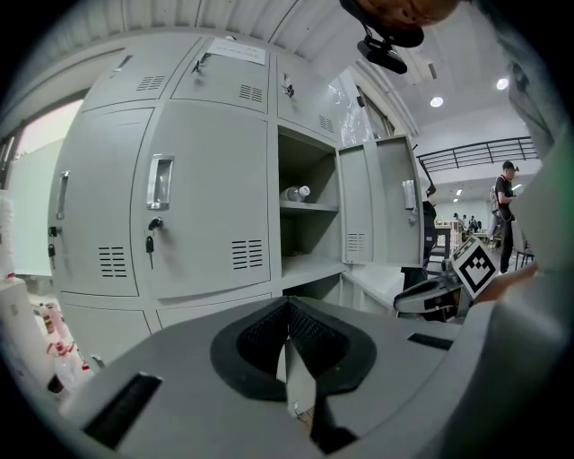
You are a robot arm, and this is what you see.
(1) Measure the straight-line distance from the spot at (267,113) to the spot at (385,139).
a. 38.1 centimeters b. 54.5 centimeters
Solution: a.
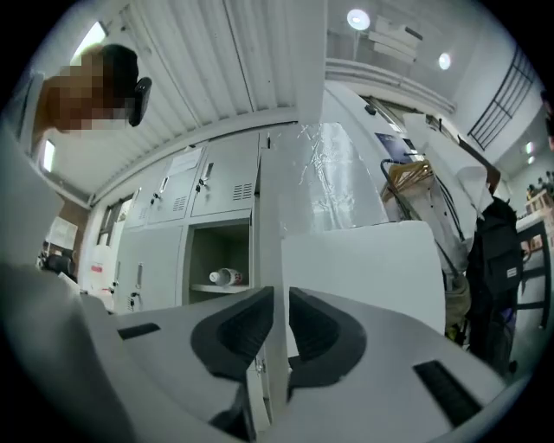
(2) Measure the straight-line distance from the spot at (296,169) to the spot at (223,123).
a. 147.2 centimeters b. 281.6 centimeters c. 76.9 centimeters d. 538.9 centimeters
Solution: a.
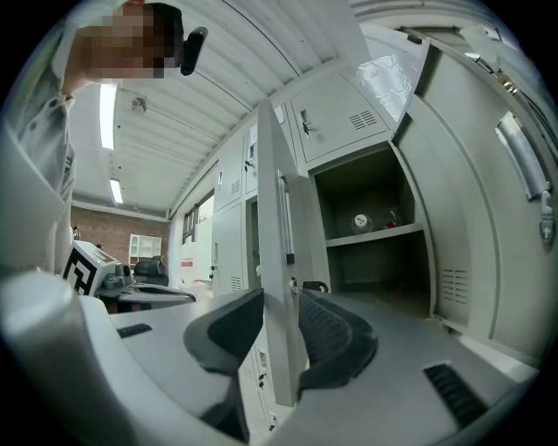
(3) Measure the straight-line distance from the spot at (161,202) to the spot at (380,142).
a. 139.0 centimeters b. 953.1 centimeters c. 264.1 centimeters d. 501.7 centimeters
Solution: d.
